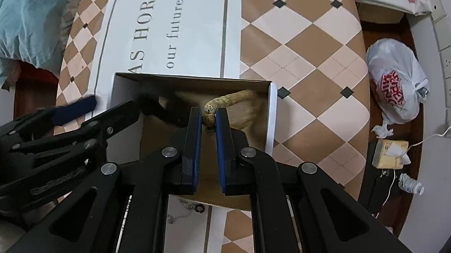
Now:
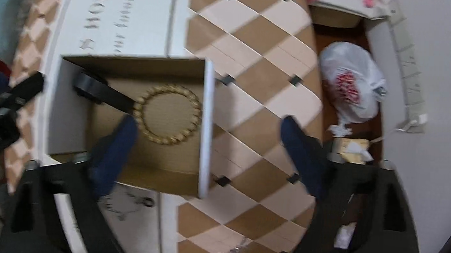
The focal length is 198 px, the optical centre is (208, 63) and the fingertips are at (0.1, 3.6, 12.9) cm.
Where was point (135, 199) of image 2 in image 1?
[187, 205]
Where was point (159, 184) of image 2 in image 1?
[219, 198]
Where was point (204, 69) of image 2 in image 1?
[268, 90]
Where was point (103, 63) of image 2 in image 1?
[159, 79]
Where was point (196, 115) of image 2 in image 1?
[253, 128]
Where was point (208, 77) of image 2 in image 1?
[272, 98]
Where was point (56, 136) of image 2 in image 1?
[113, 150]
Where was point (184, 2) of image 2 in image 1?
[236, 11]
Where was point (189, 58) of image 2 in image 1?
[255, 79]
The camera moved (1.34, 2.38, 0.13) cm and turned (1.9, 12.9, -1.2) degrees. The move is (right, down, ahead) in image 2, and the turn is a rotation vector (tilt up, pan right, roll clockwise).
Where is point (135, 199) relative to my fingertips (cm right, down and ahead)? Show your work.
In image 1: (187, 205)
Lens distortion: noticeable, but triangulation still works here
With the camera's turn undone = (187, 205) rotated by (-1.9, -12.9, 1.2) degrees = (135, 222)
Parallax in y = 222 - 199 = 23 px
Pixels from centre = 222 - 63 = 159 px
Depth = (focal length * move down - pixels from centre * move ahead) / parallax = (198 * 2.38 - 159 * 0.13) / 23 = (471.24 - 20.67) / 23 = 450.57 / 23 = 19.6 cm
Right of the camera ≈ -9.3 cm
Down from the camera ≈ 17.5 cm
From the fingertips = (right, down, depth) - fingertips = (-9.3, 17.5, 19.6) - (0.1, 3.6, 12.9) = (-9.4, 13.9, 6.7) cm
Is that point where the fingertips would close? no
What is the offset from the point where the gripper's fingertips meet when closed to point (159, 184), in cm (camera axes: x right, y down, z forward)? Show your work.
In image 1: (219, 198)
Lens distortion: too large to triangulate
Depth ≈ 15.2 cm
Right of the camera ≈ -4.4 cm
Down from the camera ≈ 11.1 cm
From the fingertips = (right, down, depth) - fingertips = (-4.4, 11.1, 15.2) - (0.1, 3.6, 12.9) = (-4.5, 7.5, 2.3) cm
Is that point where the fingertips would close? no
